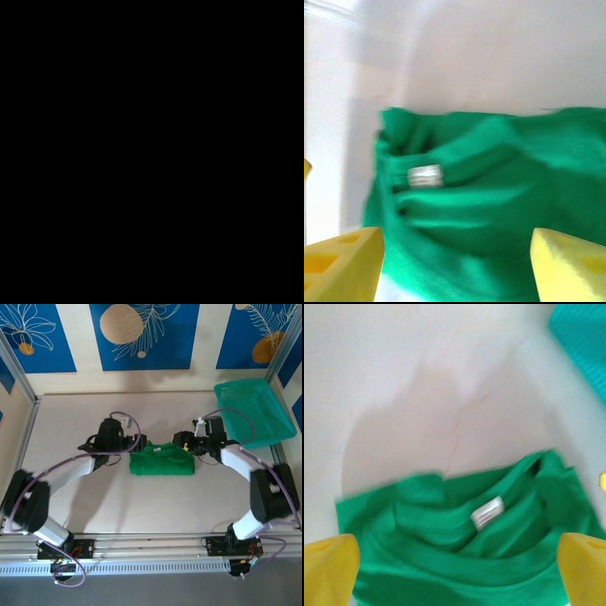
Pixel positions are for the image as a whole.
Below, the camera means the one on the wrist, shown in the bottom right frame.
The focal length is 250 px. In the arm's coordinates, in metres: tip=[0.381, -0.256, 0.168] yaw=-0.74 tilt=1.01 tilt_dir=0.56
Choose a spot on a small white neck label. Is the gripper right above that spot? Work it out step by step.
Small white neck label: pixel (487, 512)
Spot straight below the gripper: (400, 568)
Offset right in the picture ≈ 0.071 m
Offset up in the picture ≈ 0.046 m
Picture right, in the arm's axes = (cos(yaw), sin(yaw)) = (cos(-0.74), sin(-0.74)) = (0.738, -0.674)
Picture up, in the arm's axes = (-sin(yaw), cos(yaw)) = (0.674, 0.738)
Move = offset right × picture right + offset up × picture up = 0.071 × (0.738, -0.674) + 0.046 × (0.674, 0.738) = (0.083, -0.014) m
Target = tip + move = (0.381, -0.256) + (0.083, -0.014) = (0.464, -0.270) m
Length of the move = √(0.083² + (-0.014)²) = 0.084 m
Lined up (within 0.02 m)? 0.084 ≥ 0.02, so no
